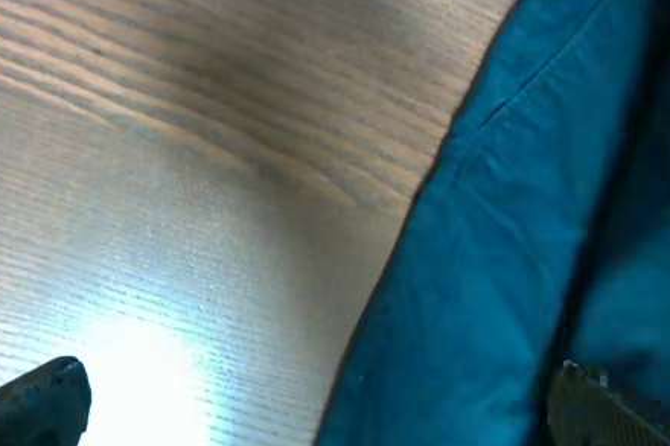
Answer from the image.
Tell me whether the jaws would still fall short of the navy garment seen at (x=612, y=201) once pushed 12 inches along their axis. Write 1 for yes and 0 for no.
0
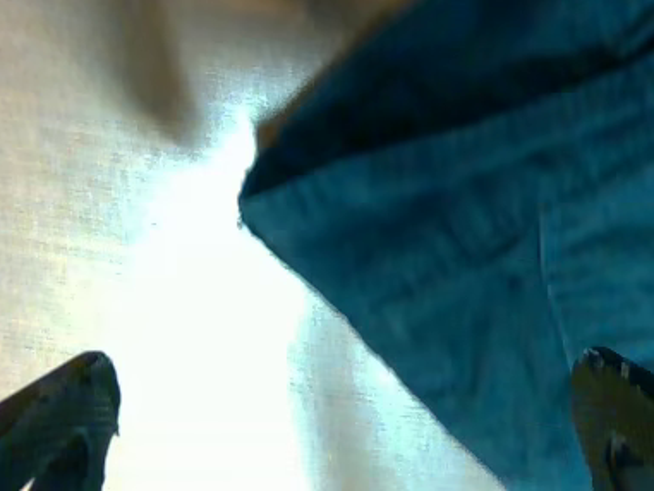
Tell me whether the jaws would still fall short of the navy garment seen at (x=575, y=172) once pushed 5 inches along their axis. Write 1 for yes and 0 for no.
0
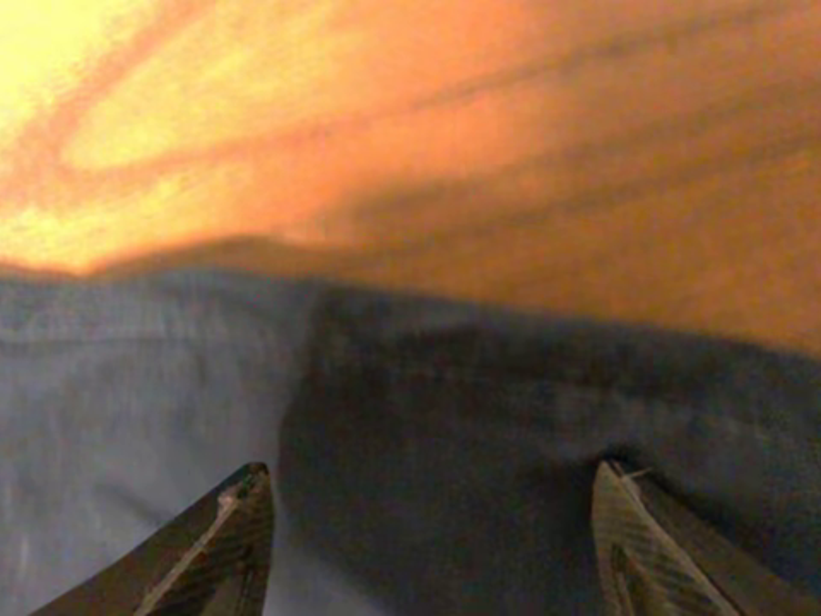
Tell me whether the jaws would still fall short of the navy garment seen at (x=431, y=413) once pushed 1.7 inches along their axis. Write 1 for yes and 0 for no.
0
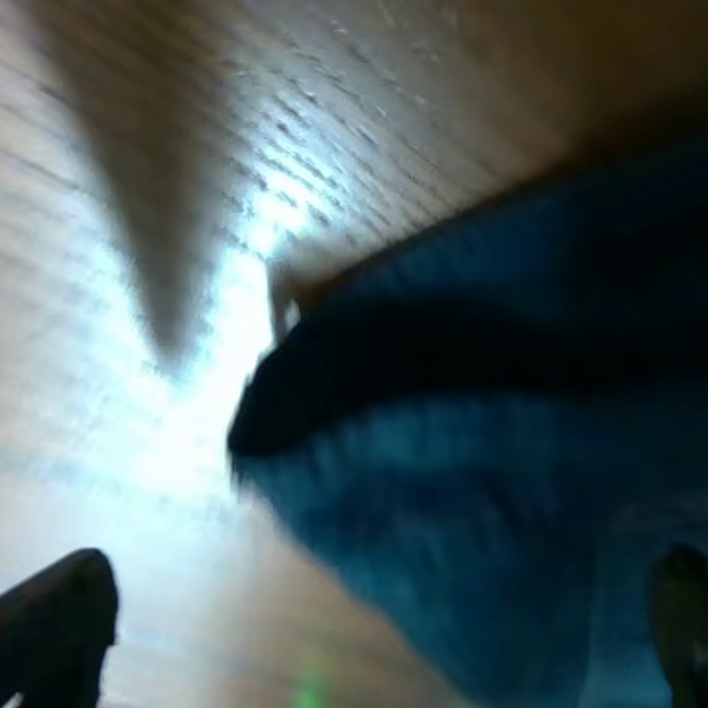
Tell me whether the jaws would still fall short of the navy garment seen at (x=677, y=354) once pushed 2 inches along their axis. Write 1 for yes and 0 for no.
0
